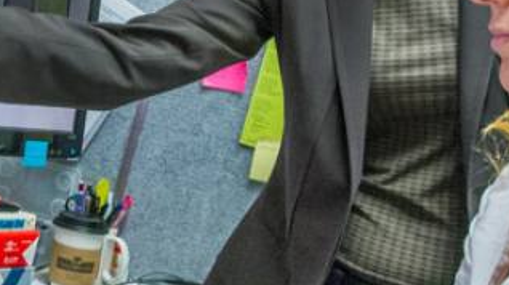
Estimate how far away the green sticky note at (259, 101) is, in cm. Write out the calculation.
Opposite edges: (273, 41), (247, 148)
True size ≈ 17.6 cm
Size in the image = √((273 - 247)² + (148 - 41)²) = 110 px
Focal length ≈ 830 px
Distance from the camera = focal length · true size / size in the image = 830 · 17.6 / 110 = 132.8 cm
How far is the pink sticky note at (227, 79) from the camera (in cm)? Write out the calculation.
Opposite edges: (201, 79), (248, 79)
True size ≈ 7.7 cm
Size in the image = 248 - 201 = 47 px
Distance from the camera = focal length · true size / size in the image = 830 · 7.7 / 47 = 136.0 cm
